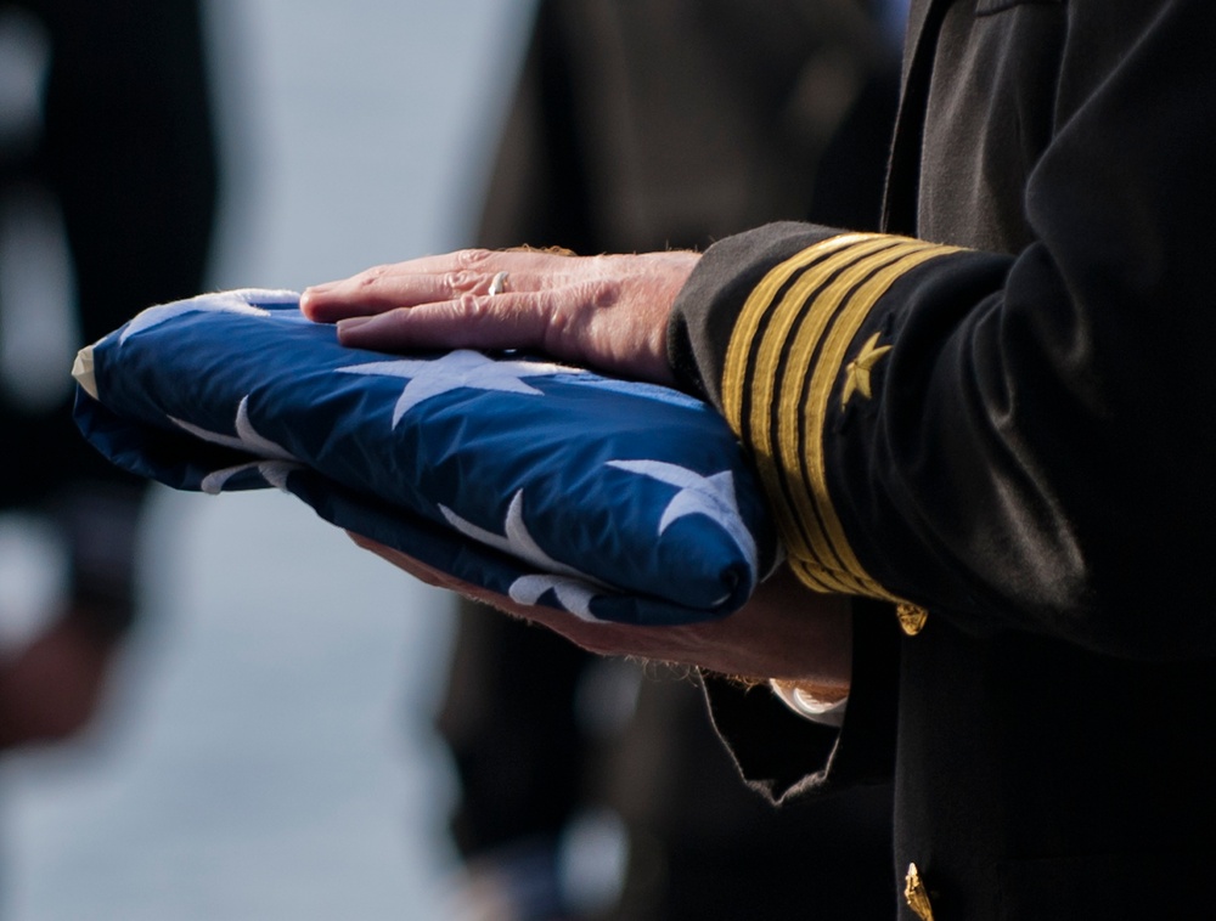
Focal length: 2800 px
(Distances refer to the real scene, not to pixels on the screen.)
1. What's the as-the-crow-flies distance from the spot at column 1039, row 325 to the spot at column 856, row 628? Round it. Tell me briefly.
Roughly 22 centimeters in a straight line.
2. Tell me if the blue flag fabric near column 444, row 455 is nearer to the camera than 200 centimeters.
Yes
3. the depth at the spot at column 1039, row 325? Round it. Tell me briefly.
Approximately 88 centimeters.
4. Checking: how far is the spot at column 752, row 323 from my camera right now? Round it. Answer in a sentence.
It's 96 centimeters away.
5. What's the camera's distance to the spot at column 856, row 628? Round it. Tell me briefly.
About 107 centimeters.
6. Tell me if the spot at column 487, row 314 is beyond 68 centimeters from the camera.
Yes
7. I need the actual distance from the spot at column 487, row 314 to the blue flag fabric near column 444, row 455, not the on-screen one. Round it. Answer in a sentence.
It comes to 9 centimeters.
